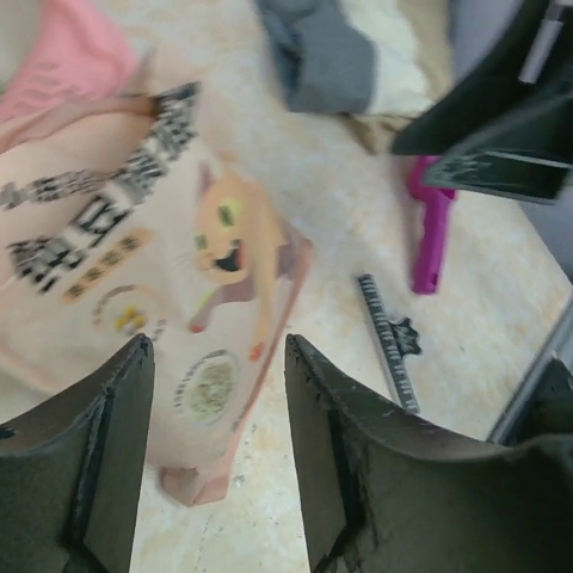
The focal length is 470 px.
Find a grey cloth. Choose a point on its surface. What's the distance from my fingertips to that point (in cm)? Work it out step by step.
Where the fingertips would meet: at (220, 347), depth ≈ 14.9 cm
Grey cloth: at (324, 59), depth ≈ 47.8 cm
Forward = object depth - fingertip depth = 47.8 - 14.9 = 32.9 cm
Right of the fingertips ≈ 10.9 cm
Down from the fingertips ≈ -25.5 cm
Total distance = sqrt(forward^2 + right^2 + down^2) = sqrt(32.9^2 + 10.9^2 + (-25.5)^2) = 43.0 cm
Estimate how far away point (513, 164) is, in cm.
26.8
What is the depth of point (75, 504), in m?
0.076
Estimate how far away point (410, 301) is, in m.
0.506
